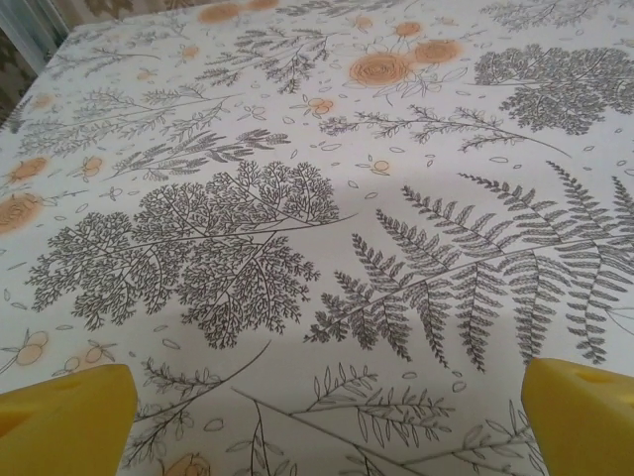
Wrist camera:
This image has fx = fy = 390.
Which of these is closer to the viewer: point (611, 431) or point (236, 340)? point (611, 431)
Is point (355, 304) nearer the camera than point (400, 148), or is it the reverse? point (355, 304)
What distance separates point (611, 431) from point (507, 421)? about 2.7 inches
